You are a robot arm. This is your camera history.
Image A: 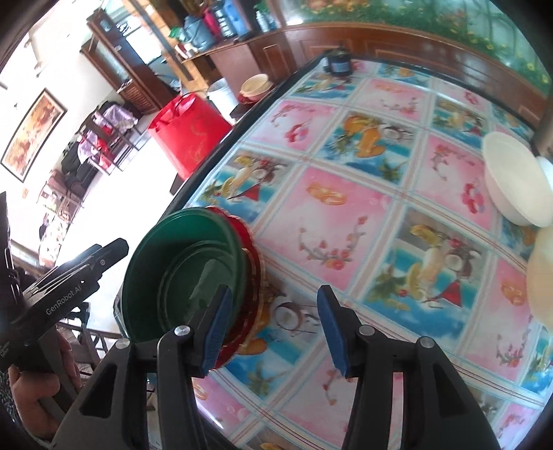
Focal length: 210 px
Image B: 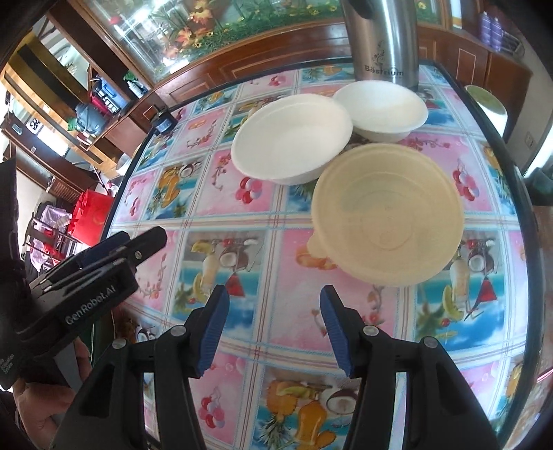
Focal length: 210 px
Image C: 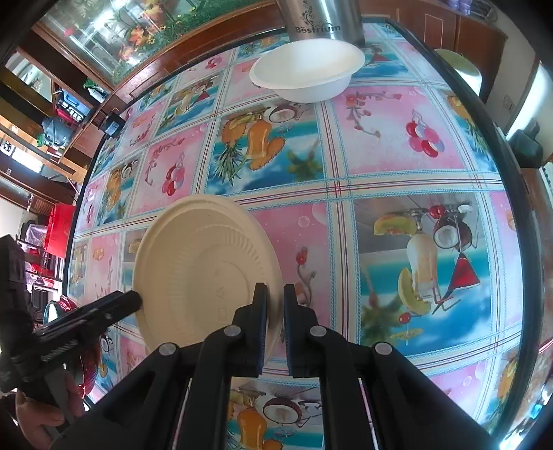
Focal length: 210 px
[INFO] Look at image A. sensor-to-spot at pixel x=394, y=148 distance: 0.252 m.
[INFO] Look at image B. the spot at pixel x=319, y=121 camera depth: 0.257 m.
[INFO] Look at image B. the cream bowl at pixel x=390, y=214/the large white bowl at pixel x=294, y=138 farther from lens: The large white bowl.
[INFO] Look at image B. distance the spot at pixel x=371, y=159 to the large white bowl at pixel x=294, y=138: 0.131 m.
